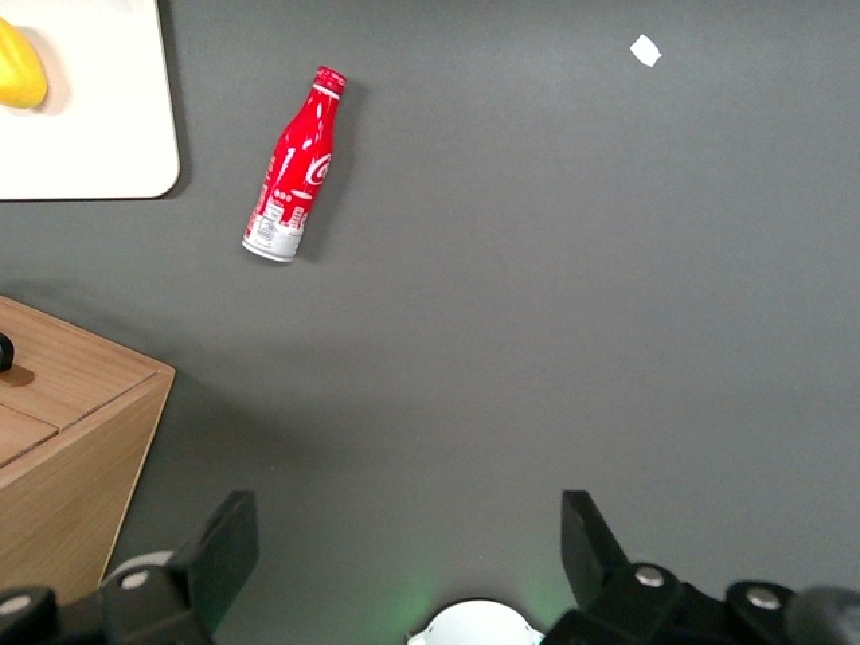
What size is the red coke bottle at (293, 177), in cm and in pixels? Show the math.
Real span ≈ 18.5 cm
Edges: (265, 255), (334, 70)
Span in pixels = √((334 - 265)² + (255 - 70)²) = 197 px
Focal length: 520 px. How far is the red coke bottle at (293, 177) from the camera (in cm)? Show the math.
Distance = focal length × real span / span in pixels = 520 × 18.5 / 197 = 48.8 cm
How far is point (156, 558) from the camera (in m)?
0.66
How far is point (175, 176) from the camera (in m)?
0.53
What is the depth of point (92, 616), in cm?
9.4
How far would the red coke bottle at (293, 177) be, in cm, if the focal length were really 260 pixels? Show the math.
Distance = focal length × real span / span in pixels = 260 × 18.5 / 197 = 24.4 cm
